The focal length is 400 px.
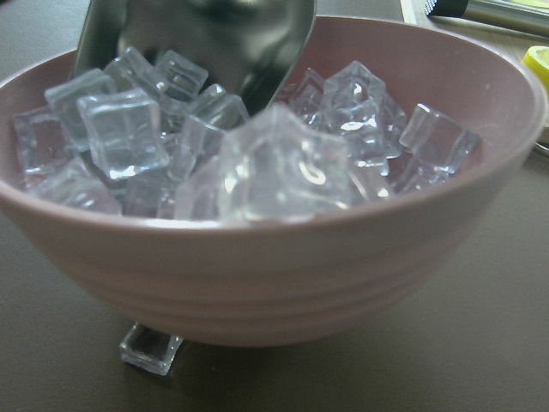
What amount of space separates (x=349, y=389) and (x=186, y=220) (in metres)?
0.120

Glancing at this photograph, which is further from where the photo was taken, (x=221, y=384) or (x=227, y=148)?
(x=221, y=384)

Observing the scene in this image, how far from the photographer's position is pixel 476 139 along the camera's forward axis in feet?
0.562

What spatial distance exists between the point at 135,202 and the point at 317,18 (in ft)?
0.482

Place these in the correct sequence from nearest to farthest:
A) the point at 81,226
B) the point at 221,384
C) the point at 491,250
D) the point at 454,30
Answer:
the point at 81,226 → the point at 221,384 → the point at 491,250 → the point at 454,30

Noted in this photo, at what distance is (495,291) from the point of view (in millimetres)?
234

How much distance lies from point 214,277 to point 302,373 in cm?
11.7

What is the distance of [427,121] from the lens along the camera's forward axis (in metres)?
0.189

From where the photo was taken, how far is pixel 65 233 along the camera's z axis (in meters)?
0.091

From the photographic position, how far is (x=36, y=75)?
0.523 feet

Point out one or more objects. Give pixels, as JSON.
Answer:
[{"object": "ice", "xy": [274, 172]}]

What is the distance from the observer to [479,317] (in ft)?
0.727

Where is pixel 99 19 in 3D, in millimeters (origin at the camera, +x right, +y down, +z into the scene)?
(-74, -80, 168)

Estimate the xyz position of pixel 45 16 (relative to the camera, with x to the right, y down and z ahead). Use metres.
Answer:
(-0.207, -0.173, 0.358)

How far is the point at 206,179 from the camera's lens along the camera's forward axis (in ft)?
0.433

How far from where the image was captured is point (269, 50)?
191 mm

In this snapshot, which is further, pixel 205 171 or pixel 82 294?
pixel 82 294

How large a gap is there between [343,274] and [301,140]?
0.062 metres
